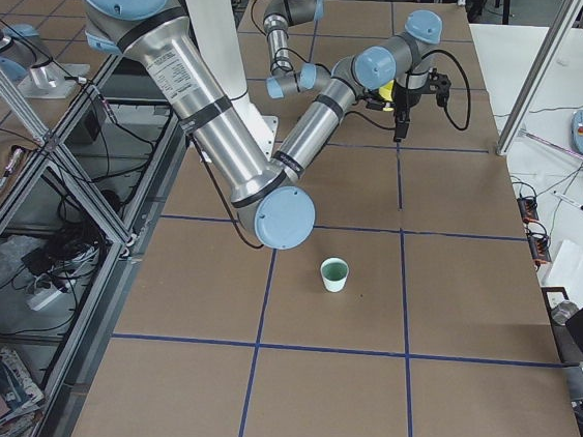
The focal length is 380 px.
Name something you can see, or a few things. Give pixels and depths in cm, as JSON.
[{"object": "aluminium frame post", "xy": [567, 13], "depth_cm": 101.6}, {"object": "stack of magazines", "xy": [21, 398], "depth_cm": 152.2}]
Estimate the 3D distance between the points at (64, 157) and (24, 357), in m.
0.904
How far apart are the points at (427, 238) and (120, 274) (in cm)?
172.7
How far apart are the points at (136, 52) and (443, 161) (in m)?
1.113
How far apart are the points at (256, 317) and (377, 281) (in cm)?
36.6
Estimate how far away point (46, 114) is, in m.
1.619
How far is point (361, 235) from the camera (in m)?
1.227
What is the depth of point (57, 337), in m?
1.785
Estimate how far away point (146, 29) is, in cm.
54.0
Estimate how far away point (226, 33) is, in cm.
110.6
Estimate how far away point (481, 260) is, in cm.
118.0
